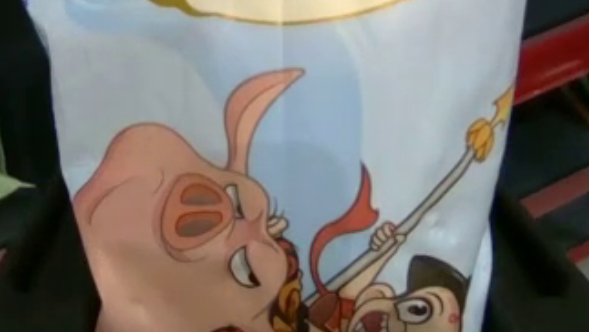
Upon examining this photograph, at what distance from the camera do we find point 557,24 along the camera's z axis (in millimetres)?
392

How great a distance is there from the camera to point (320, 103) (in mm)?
81

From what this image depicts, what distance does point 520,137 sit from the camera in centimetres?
83.8

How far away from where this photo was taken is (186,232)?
0.087 meters

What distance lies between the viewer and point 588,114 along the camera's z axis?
828mm
